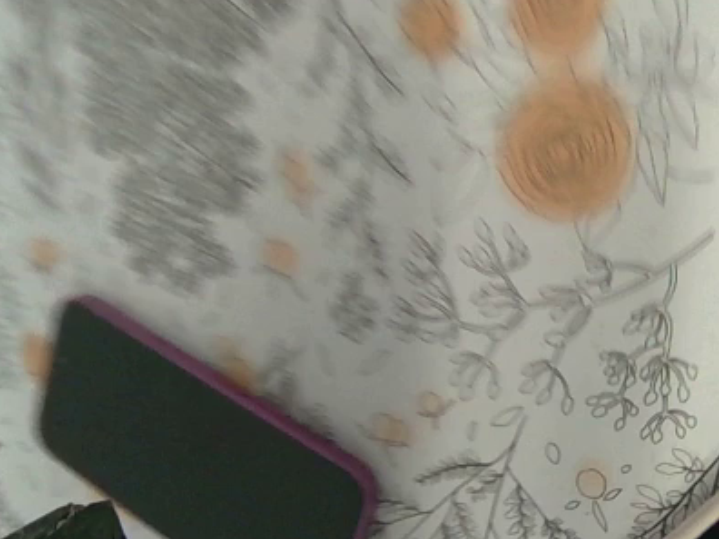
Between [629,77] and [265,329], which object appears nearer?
[629,77]

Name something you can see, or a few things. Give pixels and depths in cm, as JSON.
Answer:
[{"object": "purple-edged phone", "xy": [204, 465], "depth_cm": 29.2}]

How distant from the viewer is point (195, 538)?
301 millimetres

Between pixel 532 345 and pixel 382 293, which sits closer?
pixel 532 345

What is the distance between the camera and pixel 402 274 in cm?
24.6

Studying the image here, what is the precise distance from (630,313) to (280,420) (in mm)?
126

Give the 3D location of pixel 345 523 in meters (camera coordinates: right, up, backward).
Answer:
(-0.004, -0.084, -0.263)

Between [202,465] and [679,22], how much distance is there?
0.216 m

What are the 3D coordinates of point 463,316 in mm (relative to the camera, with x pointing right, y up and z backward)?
(32, -14, -236)

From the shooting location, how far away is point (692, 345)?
199 mm

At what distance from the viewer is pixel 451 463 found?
0.246 meters

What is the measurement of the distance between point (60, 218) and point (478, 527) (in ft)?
0.660

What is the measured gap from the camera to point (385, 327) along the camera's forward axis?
0.252 meters

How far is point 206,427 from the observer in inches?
11.38

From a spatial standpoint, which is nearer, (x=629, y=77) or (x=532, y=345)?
(x=629, y=77)

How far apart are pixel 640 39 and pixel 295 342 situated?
14.8 centimetres

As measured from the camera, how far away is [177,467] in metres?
0.300

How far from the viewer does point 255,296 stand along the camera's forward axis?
0.279m
